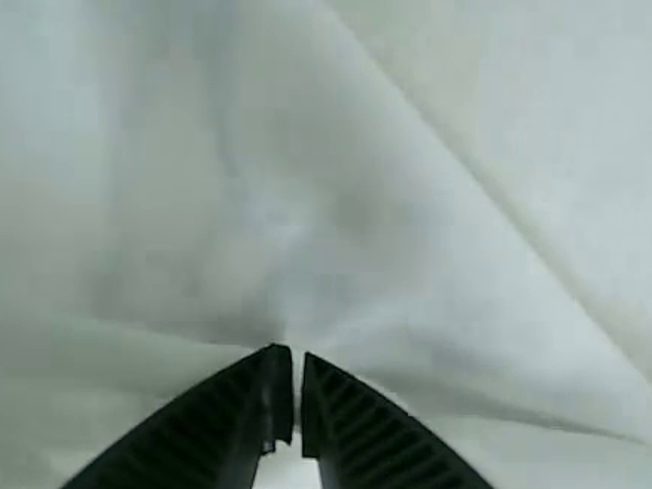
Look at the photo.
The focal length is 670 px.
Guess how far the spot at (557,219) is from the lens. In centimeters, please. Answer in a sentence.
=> The distance from the camera to the spot at (557,219) is 13.2 centimetres.
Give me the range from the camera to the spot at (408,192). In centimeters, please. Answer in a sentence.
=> The depth of the spot at (408,192) is 12.6 centimetres.
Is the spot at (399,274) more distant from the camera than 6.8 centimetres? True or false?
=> true
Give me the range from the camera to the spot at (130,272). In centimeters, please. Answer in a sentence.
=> The range from the camera to the spot at (130,272) is 13.3 centimetres.
